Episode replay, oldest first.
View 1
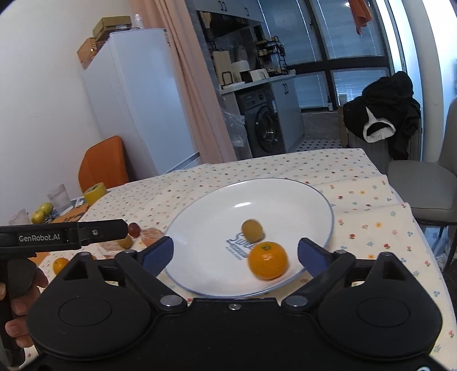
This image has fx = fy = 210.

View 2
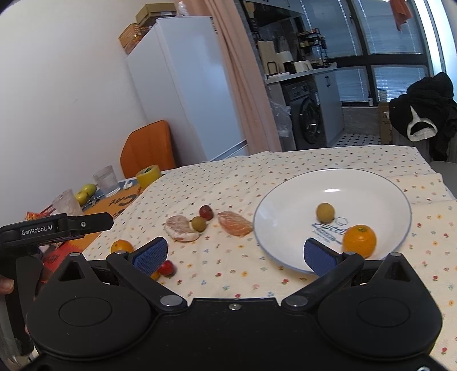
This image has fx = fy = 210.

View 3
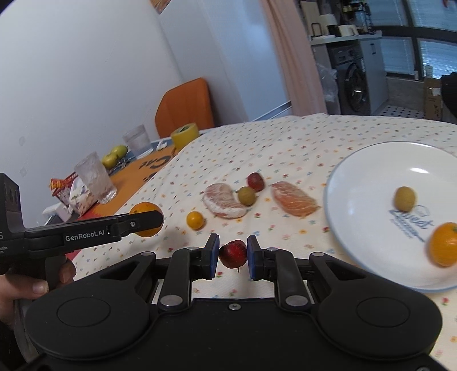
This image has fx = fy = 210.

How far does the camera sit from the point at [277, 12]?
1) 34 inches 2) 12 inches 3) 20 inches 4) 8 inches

1)

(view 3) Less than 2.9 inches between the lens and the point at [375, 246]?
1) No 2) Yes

1)

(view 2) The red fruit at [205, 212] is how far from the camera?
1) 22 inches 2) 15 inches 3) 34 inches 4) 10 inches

2)

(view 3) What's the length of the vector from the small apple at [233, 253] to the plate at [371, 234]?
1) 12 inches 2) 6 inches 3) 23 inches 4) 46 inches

2)

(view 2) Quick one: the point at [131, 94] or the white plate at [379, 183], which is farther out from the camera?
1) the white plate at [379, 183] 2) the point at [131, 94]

2)

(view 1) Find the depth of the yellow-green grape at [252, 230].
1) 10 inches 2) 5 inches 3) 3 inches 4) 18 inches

1)

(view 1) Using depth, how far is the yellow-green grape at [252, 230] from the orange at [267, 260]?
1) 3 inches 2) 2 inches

1)

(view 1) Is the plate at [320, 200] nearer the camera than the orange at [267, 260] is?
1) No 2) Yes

1)

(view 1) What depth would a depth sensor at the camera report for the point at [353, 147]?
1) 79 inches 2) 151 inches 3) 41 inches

3)

